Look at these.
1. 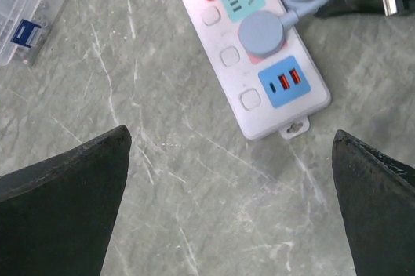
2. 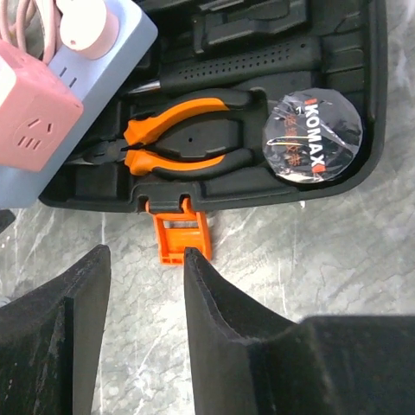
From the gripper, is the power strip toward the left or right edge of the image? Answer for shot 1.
Right.
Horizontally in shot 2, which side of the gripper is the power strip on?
Left.
